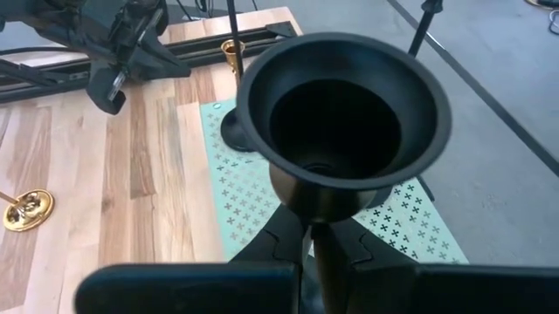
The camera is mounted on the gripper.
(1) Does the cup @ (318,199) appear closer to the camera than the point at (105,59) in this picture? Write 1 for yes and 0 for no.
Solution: 1
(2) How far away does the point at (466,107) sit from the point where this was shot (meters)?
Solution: 1.65
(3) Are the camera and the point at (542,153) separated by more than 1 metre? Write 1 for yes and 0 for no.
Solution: 1
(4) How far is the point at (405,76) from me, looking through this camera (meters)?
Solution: 0.07
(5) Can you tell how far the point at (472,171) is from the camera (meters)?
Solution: 1.42
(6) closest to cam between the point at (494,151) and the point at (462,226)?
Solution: point at (462,226)
